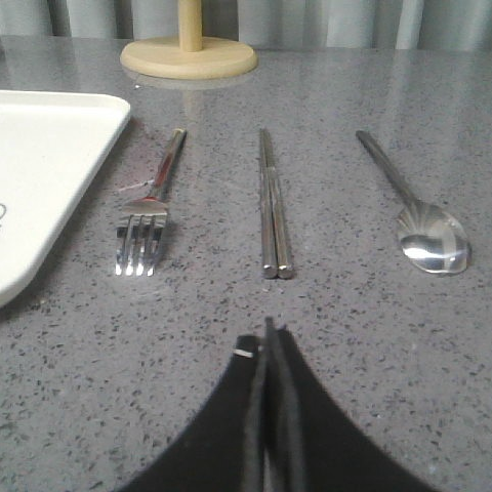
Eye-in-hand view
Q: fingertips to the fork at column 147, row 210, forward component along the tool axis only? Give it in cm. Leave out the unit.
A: 14.9
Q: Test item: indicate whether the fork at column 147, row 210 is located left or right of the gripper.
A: left
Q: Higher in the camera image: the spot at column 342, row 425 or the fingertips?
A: the fingertips
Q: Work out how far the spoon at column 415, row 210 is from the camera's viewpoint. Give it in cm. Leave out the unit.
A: 29.3
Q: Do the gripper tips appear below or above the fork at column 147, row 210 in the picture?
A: below
